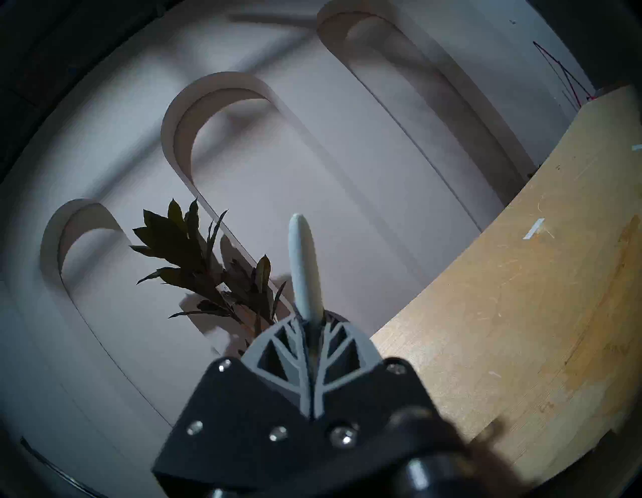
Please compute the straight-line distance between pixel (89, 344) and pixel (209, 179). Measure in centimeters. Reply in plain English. In the real scene, pixel (89, 344) and pixel (209, 179) are separated by 146.5 cm, point to point.
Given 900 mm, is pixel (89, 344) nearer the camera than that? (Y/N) N
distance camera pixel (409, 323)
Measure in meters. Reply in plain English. The estimated depth of pixel (409, 323) from the camera is 0.325 m.
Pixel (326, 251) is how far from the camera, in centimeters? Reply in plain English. Pixel (326, 251) appears at a camera distance of 168.0 cm.
